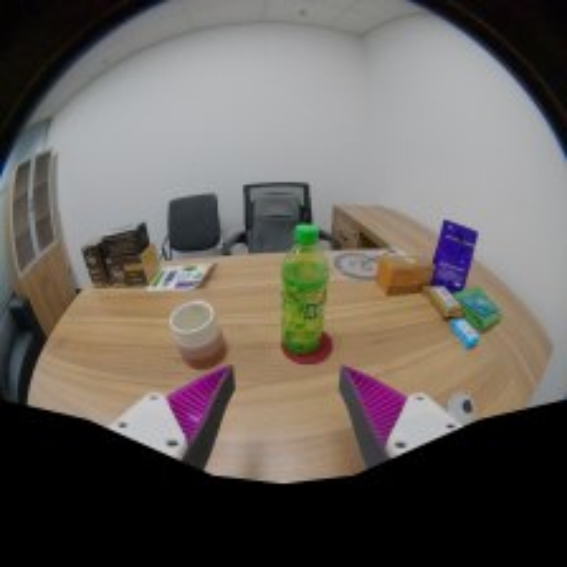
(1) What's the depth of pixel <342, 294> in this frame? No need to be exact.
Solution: 50 centimetres
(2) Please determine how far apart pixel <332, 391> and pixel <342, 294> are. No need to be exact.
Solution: 25 centimetres
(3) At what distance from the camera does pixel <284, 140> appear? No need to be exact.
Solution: 139 centimetres
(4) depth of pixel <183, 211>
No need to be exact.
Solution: 139 centimetres
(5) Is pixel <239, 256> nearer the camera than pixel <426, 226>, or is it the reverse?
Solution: Pixel <239, 256>
